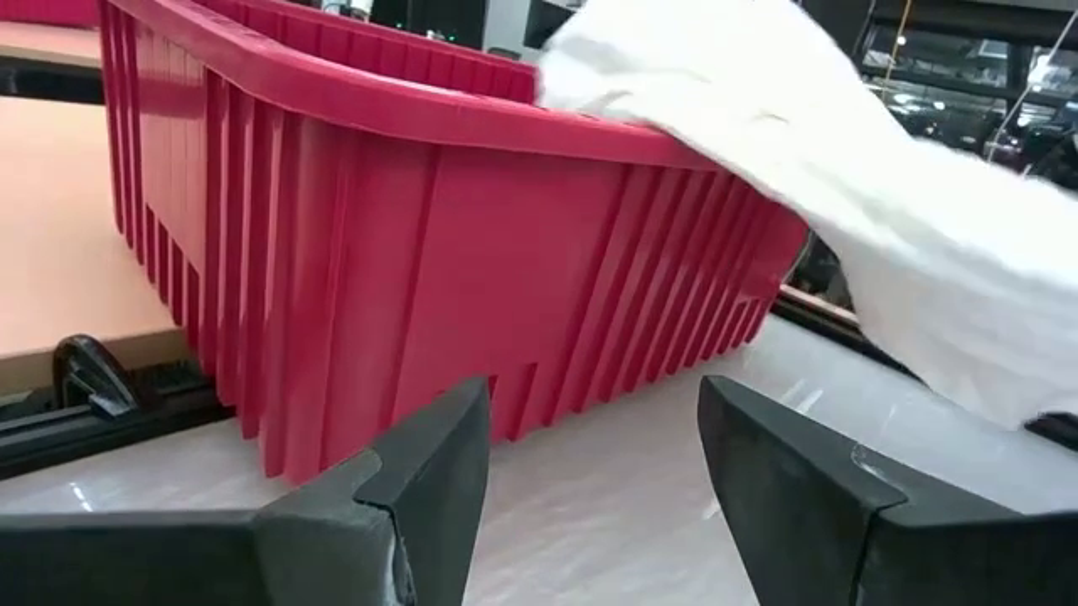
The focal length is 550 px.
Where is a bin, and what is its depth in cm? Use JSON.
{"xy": [421, 219], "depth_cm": 20.6}
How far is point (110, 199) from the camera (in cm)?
48.2
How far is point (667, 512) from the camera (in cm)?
33.0
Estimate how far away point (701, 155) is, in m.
0.307
